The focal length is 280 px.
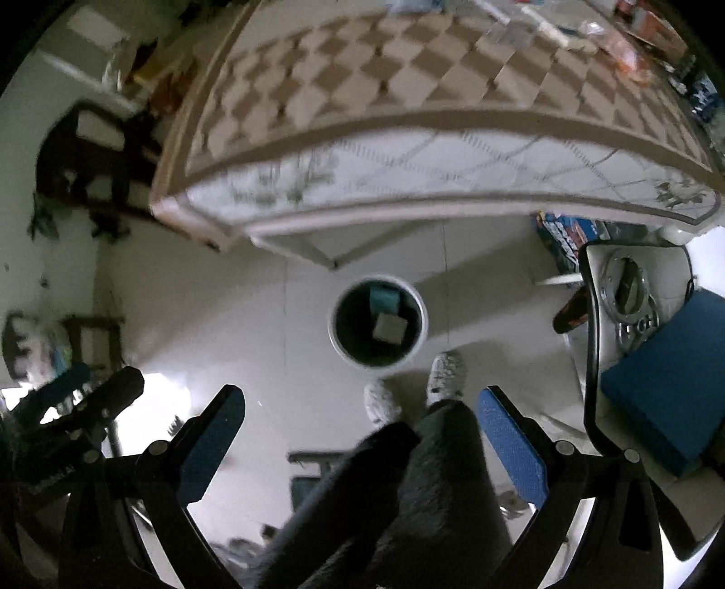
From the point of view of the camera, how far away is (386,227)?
0.990 meters

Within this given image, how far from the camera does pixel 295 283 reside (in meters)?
1.060

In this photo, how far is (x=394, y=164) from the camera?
253 millimetres

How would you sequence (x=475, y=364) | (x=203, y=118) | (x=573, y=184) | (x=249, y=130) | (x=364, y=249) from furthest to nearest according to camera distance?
(x=364, y=249), (x=475, y=364), (x=203, y=118), (x=249, y=130), (x=573, y=184)

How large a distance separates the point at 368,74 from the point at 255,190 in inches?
7.57

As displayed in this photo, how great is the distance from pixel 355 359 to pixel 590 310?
580mm

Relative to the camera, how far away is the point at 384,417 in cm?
85.7

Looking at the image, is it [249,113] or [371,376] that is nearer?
[249,113]

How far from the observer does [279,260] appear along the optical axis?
1.086 metres

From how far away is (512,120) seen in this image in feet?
0.649

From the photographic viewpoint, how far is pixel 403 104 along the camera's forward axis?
225mm

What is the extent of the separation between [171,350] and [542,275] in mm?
1712

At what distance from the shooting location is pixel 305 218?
365mm

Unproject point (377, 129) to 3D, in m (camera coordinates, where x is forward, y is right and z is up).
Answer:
(0.228, 0.015, 0.169)

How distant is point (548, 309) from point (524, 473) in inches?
38.49

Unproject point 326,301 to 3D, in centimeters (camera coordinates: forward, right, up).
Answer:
(102.4, -13.0, 2.5)

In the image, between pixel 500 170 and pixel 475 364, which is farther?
pixel 475 364

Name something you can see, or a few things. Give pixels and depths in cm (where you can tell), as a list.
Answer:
- checkered table [408,68]: 22.9 cm
- blue cushion [666,394]
